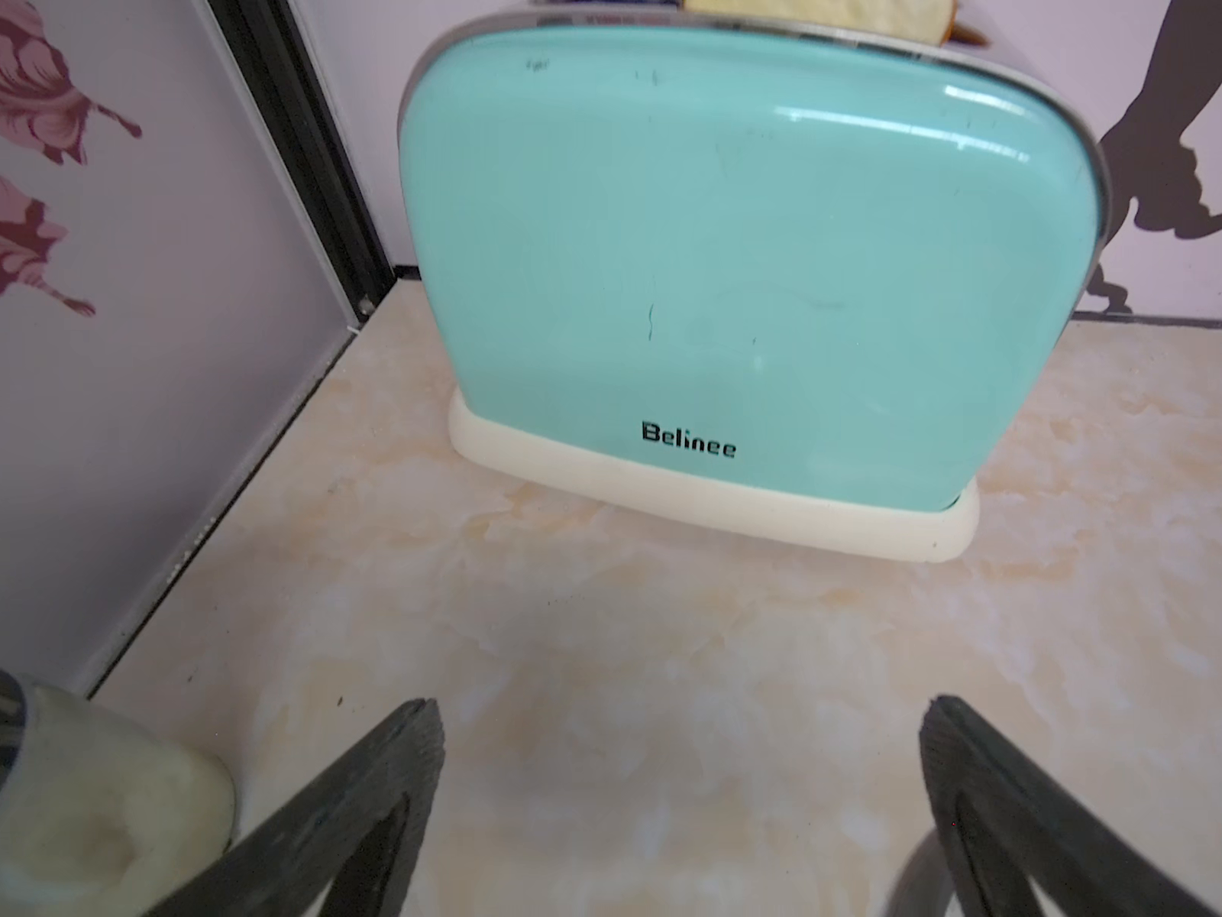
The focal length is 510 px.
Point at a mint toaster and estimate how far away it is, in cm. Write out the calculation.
Pixel: (758, 234)
Edge pixels: (407, 212), (1062, 329)
Span in the image = sqrt((1062 - 407)^2 + (329 - 212)^2) = 665 px
True span ≈ 22.8 cm
Depth = focal length * true span / span in the image = 510 * 22.8 / 665 = 17.5 cm
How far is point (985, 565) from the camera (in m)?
0.261
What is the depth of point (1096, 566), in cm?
26.4
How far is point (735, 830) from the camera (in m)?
0.185
